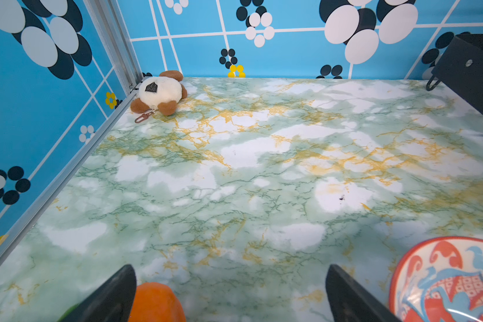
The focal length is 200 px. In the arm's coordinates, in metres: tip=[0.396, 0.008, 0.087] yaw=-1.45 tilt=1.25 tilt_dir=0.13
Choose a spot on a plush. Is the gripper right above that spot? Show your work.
Plush: at (162, 90)
Going straight down, the gripper lands at: (231, 311)
Offset right in the image ≈ -0.103 m
Offset up in the image ≈ 0.266 m
Image right, in the arm's axes = (cos(yaw), sin(yaw)) = (cos(-1.45), sin(-1.45)) = (0.121, -0.993)
Image up, in the arm's axes = (-sin(yaw), cos(yaw)) = (0.993, 0.121)
Move = offset right × image right + offset up × image up = -0.103 × (0.121, -0.993) + 0.266 × (0.993, 0.121) = (0.252, 0.134) m
New position = tip + move = (0.396, 0.008) + (0.252, 0.134) = (0.648, 0.142) m
Length of the move = √(0.252² + 0.134²) = 0.285 m
Lined up (within 0.02 m)? 0.285 ≥ 0.02, so no
